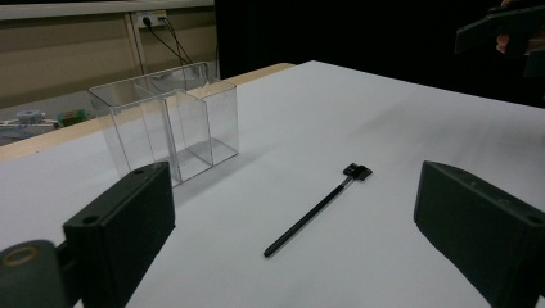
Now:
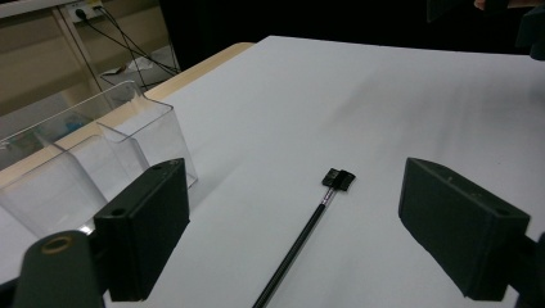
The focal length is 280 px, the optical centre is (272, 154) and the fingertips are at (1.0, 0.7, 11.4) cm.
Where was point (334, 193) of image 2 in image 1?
[352, 180]
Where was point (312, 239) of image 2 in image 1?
[329, 210]
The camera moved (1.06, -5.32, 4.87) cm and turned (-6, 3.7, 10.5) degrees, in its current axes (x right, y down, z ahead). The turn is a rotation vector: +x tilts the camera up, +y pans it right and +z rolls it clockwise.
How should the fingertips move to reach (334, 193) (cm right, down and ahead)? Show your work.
In image 1: (352, 180)
Lens distortion: small
Corrected for the turn = (352, 180) rotated by (6, -3.7, -10.5) degrees = (333, 137)
Shift in y = 137 - 193 = -56 px
Pixels from centre = 137 - 154 = -17 px
Depth = (focal length * move down - pixels from centre * move ahead) / shift = (280 * (-5.32) - (-17) * 4.87) / (-56) = (-1489.6 - (-82.79)) / (-56) = -1406.81 / (-56) = 25.1 cm
Right of the camera = (x - centre x) * depth / focal length = (334 - 272) * 25.1 / 280 = 5.6 cm
Down from the camera = (y - centre y) * depth / focal length = (193 - 154) * 25.1 / 280 = 3.5 cm
From the fingertips = (right, down, depth) - fingertips = (5.6, 3.5, 25.1) - (1.0, 0.7, 11.4) = (4.6, 2.8, 13.7) cm
Would the fingertips close on that exact spot? no
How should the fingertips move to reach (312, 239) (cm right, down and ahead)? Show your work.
In image 1: (329, 210)
Lens distortion: small
Corrected for the turn = (329, 210) rotated by (6, -3.7, -10.5) degrees = (316, 170)
Shift in y = 170 - 239 = -69 px
Pixels from centre = 170 - 154 = 16 px
Depth = (focal length * move down - pixels from centre * move ahead) / shift = (280 * (-5.32) - 16 * 4.87) / (-69) = (-1489.6 - 77.92) / (-69) = -1567.52 / (-69) = 22.7 cm
Right of the camera = (x - centre x) * depth / focal length = (312 - 272) * 22.7 / 280 = 3.2 cm
Down from the camera = (y - centre y) * depth / focal length = (239 - 154) * 22.7 / 280 = 6.9 cm
From the fingertips = (right, down, depth) - fingertips = (3.2, 6.9, 22.7) - (1.0, 0.7, 11.4) = (2.2, 6.2, 11.3) cm
Would the fingertips close on that exact spot? no
